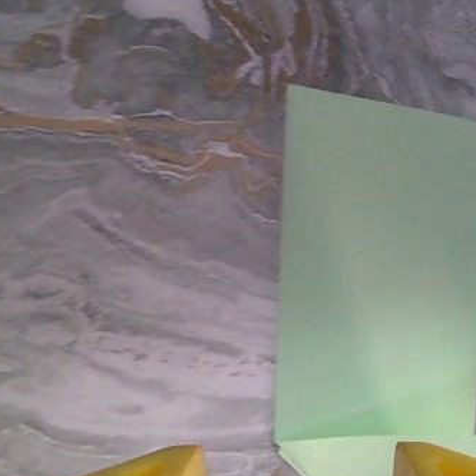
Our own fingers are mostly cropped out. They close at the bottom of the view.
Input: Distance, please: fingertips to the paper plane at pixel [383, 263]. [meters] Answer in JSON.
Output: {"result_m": 0.102}
